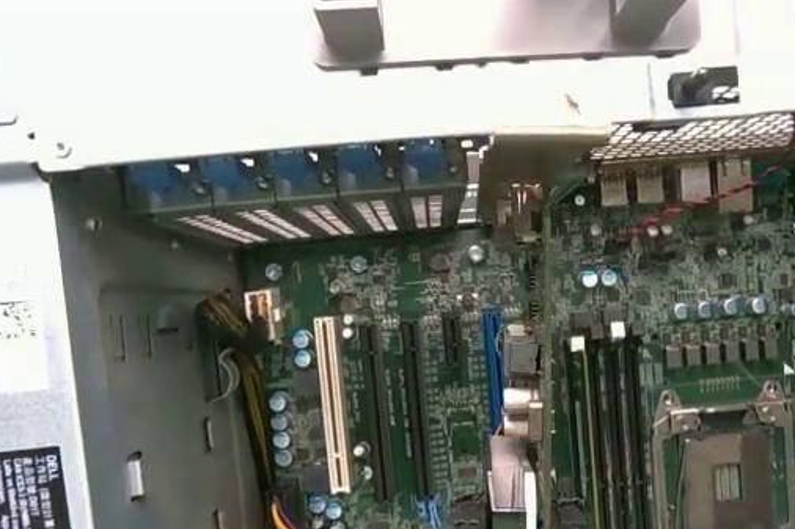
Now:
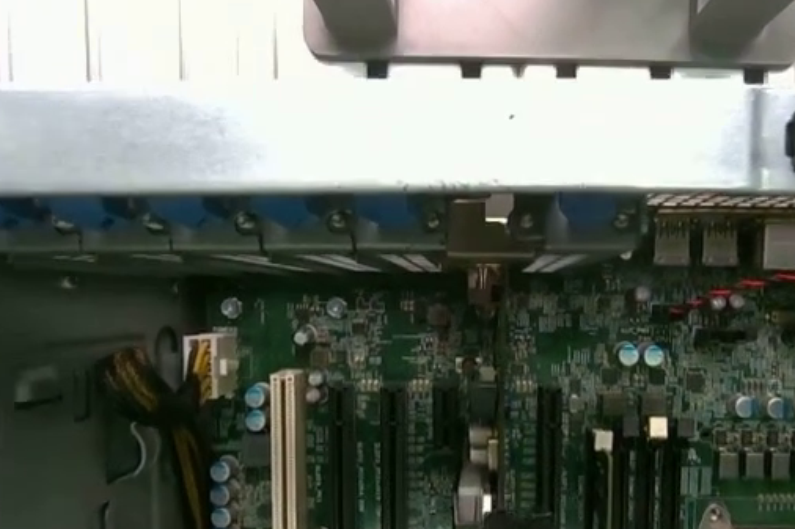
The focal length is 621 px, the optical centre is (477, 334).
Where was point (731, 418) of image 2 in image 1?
[672, 322]
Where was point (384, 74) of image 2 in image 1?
[373, 74]
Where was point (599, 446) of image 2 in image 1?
[574, 348]
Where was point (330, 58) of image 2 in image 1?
[330, 68]
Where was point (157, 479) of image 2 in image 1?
[233, 408]
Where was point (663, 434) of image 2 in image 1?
[622, 334]
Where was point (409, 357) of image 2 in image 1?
[419, 298]
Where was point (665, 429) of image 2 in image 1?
[623, 330]
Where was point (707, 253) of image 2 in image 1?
[641, 195]
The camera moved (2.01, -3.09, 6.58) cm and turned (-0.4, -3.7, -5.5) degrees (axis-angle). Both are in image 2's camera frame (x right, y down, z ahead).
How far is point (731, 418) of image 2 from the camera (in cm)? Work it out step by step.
Same point in image 1: (672, 322)
Lens distortion: small
Without the rotation = (672, 322) rotated by (0.4, 3.7, 5.5) degrees = (717, 338)
Parallax in y = 338 - 418 = -80 px
Pixels from centre = 338 - 334 = 4 px
Depth = (focal length * move down - pixels from centre * move ahead) / parallax = (621 * (-3.09) - 4 * 6.58) / (-80) = (-1918.89 - 26.32) / (-80) = -1945.21 / (-80) = 24.3 cm
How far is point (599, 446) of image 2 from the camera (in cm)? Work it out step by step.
Same point in image 1: (574, 348)
Lens distortion: small
Without the rotation = (574, 348) rotated by (0.4, 3.7, 5.5) degrees = (614, 355)
Parallax in y = 355 - 446 = -91 px
Pixels from centre = 355 - 334 = 21 px
Depth = (focal length * move down - pixels from centre * move ahead) / parallax = (621 * (-3.09) - 21 * 6.58) / (-91) = (-1918.89 - 138.18) / (-91) = -2057.07 / (-91) = 22.6 cm
